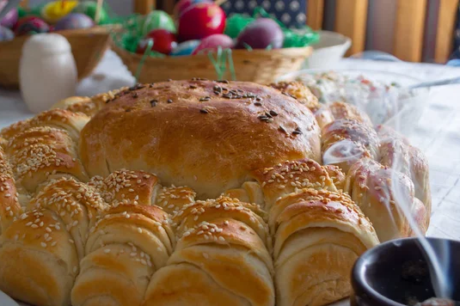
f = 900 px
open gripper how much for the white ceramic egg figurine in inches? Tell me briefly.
It measures about 2.6 in.
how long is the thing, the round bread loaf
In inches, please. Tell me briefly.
Estimated 7.6 in.
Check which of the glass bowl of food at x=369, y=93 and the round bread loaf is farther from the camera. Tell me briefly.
The glass bowl of food is more distant.
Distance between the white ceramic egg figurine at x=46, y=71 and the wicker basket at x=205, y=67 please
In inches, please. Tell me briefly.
About 7.3 in, straight-line.
